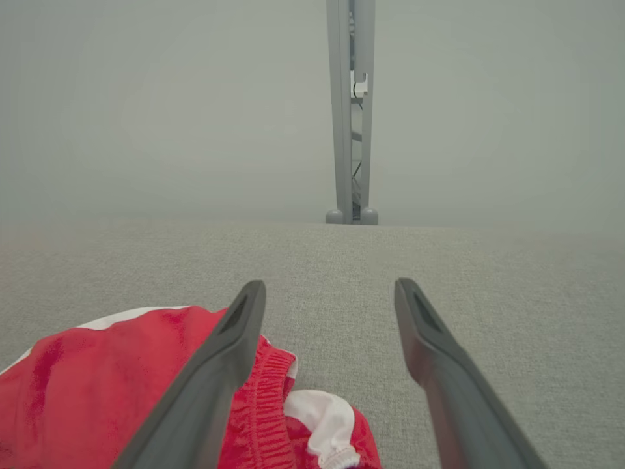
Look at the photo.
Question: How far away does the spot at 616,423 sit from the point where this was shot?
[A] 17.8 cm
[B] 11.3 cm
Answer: [A]

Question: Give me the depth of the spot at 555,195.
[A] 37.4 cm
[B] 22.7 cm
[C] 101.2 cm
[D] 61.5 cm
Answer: [D]

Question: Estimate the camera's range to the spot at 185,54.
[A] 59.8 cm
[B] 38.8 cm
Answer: [A]

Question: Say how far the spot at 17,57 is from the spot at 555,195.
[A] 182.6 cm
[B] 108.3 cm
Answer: [B]

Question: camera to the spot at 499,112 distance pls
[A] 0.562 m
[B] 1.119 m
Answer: [A]

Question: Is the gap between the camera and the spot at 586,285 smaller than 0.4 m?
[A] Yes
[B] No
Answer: [A]

